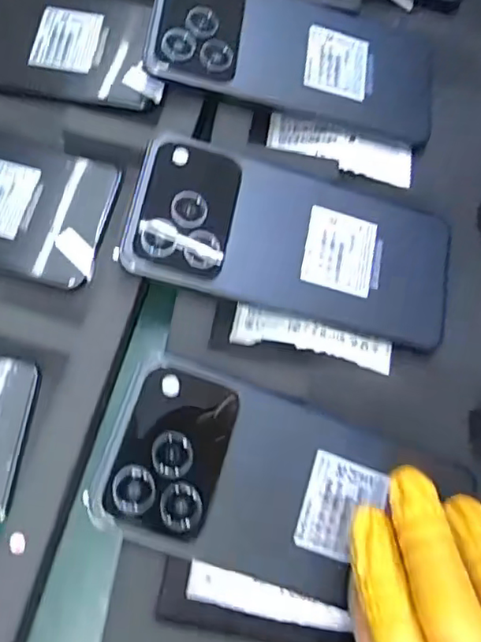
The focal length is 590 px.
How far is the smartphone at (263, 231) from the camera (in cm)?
29.1
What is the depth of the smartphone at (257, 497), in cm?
25.3
